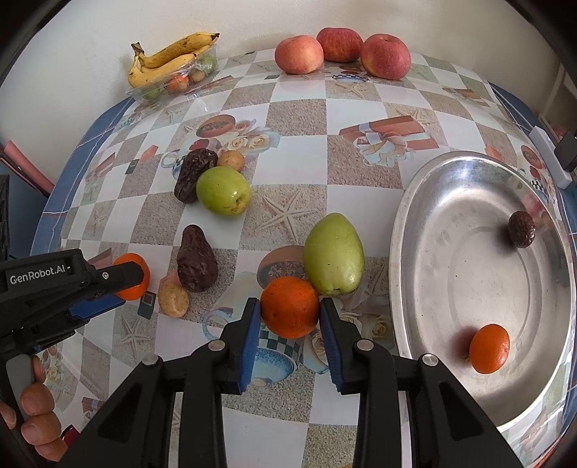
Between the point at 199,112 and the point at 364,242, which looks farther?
the point at 199,112

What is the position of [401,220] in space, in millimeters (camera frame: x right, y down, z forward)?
(71, -17, 124)

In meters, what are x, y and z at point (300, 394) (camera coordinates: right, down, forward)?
(0.009, 0.099, 0.125)

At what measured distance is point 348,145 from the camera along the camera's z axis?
0.620 ft

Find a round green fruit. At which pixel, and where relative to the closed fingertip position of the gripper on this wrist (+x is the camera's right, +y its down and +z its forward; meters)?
(224, 191), offset (-0.048, -0.078, 0.025)

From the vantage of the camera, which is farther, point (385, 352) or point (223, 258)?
point (223, 258)

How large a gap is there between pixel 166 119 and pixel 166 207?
0.18 meters

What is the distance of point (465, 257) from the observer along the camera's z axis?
137 mm

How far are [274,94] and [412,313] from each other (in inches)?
11.00

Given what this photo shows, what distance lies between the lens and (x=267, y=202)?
0.18 meters

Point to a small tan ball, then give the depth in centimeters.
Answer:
(231, 160), 18.0 centimeters

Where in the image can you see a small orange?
[489,348]

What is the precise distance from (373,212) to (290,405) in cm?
15.6

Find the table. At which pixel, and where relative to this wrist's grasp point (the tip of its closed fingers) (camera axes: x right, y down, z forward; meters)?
(299, 144), offset (0.011, -0.137, 0.069)

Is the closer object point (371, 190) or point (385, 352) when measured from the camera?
point (385, 352)

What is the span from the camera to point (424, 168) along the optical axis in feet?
0.44

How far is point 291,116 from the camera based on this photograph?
0.699ft

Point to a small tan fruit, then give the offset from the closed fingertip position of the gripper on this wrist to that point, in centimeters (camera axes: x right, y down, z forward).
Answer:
[174, 298], offset (-8.4, 0.1, 1.5)

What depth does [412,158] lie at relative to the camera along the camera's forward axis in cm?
17.3

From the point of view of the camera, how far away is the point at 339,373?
7.0cm

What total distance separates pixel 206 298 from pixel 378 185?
167mm

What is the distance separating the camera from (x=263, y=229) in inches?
6.82

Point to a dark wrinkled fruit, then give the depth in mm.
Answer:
(197,259), 141 mm
